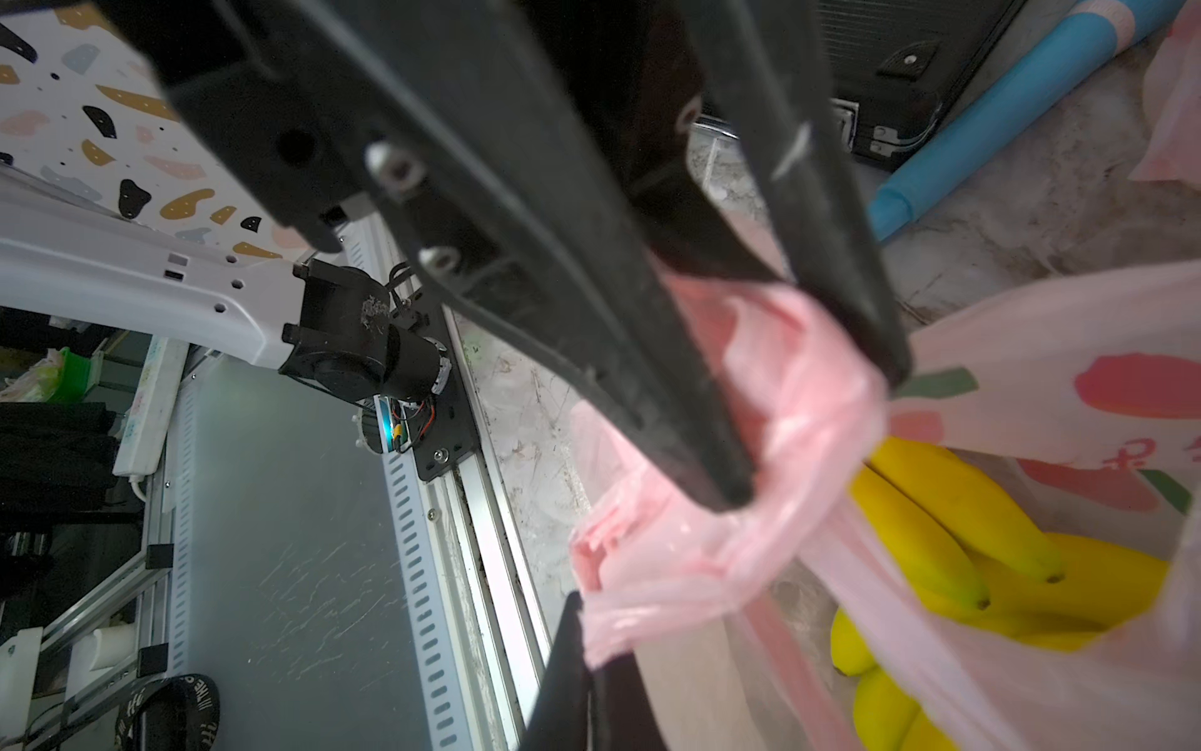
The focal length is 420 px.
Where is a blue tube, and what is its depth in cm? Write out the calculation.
Position in the image: (1078, 48)
Edges: (972, 103), (1005, 144)
Size in pixels = sqrt((1005 - 972)^2 + (144 - 103)^2) = 53 px
Actual size: about 3.1 cm
Depth = focal length * actual size / size in pixels = 420 * 3.1 / 53 = 24.6 cm
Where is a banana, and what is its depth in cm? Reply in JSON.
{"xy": [969, 504], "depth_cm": 19.0}
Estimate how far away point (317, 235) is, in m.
0.095
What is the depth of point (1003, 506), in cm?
18.5
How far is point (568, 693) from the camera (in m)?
0.066
